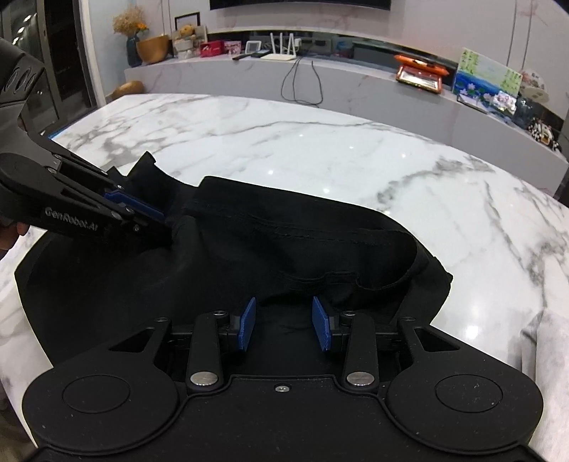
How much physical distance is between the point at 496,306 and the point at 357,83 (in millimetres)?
1298

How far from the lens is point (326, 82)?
3.986 ft

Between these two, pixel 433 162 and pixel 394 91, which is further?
pixel 394 91

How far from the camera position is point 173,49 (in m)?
1.658

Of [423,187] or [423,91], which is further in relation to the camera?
[423,91]

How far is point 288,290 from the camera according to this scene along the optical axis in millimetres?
148

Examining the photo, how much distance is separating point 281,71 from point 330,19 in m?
0.462

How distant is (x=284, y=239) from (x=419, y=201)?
7.11 inches

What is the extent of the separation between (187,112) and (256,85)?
46.26 inches

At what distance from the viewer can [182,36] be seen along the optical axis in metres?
1.467

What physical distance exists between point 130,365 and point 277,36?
5.903 ft

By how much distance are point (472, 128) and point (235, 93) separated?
1.395 m

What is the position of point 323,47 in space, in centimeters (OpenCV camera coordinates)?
(23.1, -114.1, 126.7)

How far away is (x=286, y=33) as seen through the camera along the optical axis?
127.2 cm

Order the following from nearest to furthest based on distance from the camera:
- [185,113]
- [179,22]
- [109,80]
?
[185,113], [179,22], [109,80]

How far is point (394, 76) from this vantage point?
109.7cm

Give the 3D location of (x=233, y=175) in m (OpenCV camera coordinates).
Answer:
(-0.057, -0.070, 0.284)

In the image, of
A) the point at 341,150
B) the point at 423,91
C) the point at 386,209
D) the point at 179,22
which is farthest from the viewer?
the point at 179,22

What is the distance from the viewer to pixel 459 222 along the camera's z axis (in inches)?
9.26

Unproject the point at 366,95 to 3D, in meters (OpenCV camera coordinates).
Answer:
(0.412, -0.722, 1.159)

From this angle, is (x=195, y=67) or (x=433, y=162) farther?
(x=195, y=67)

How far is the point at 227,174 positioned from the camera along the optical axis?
0.285 m

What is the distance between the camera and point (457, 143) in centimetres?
106.1
